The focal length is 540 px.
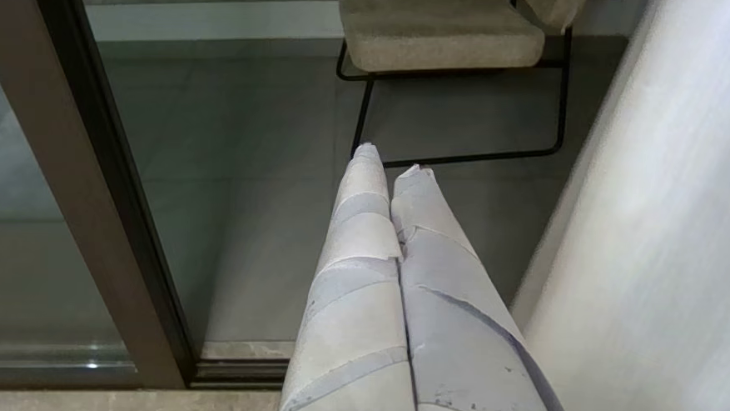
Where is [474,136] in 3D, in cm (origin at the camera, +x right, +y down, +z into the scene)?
(35.4, -22.4, 179.9)

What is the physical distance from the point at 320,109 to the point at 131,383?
1.145 metres

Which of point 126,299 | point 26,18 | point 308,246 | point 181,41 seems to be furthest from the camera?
point 181,41

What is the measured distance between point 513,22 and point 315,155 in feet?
2.281

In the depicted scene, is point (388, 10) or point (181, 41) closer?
point (388, 10)

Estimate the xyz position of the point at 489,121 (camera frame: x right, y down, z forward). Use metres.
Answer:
(0.420, -0.282, 1.864)

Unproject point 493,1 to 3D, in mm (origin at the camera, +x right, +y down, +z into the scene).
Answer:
(387, -619, 1684)

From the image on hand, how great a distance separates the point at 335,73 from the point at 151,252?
1369 mm

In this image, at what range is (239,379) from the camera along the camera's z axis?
3.603 feet

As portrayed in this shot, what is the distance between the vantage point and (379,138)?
1773mm

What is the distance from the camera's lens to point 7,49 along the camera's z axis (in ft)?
1.953

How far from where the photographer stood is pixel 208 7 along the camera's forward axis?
2168 millimetres

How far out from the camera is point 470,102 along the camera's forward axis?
1.949m

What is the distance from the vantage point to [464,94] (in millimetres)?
1976

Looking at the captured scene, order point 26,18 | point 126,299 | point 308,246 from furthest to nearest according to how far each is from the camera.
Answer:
point 308,246 > point 126,299 > point 26,18

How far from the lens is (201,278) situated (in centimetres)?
134.2

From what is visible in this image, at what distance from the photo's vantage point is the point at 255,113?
187.9 centimetres

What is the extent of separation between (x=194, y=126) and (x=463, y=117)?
91.5cm

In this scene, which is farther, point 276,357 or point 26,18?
point 276,357

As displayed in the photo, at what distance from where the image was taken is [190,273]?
1350mm

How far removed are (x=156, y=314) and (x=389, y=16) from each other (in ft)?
3.514

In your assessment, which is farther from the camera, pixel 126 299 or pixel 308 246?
pixel 308 246

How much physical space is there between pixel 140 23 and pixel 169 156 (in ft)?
2.706
